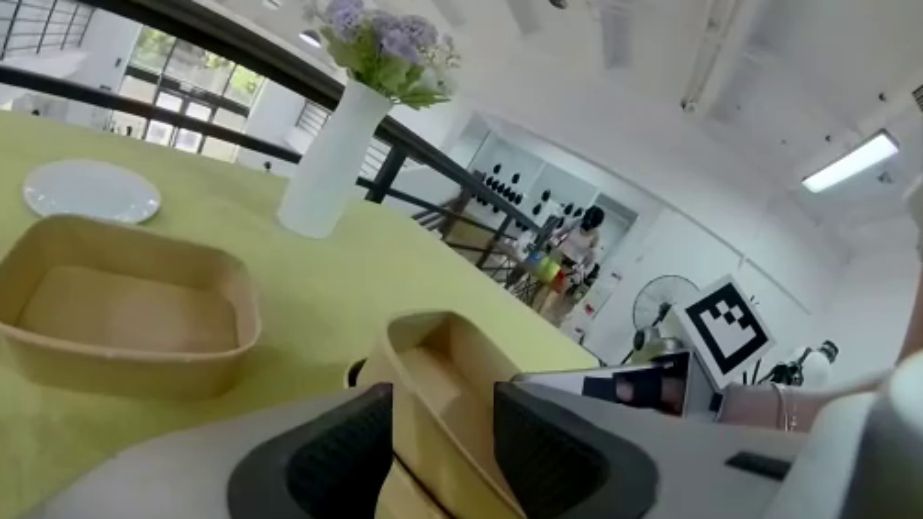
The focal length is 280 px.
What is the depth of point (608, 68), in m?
3.114
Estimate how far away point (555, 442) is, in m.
0.068
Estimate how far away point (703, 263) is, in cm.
280.9
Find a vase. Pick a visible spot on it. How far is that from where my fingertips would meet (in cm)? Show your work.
Where the fingertips would meet: pixel (467, 371), depth ~ 11.0 cm
Vase: pixel (318, 195), depth ~ 37.3 cm
Ahead = object depth - fingertip depth = 37.3 - 11.0 = 26.3 cm
Right of the fingertips ~ -19.4 cm
Down from the fingertips ~ -12.4 cm
Distance = sqrt(ahead**2 + right**2 + down**2) = sqrt(26.3**2 + (-19.4)**2 + (-12.4)**2) = 35.0 cm
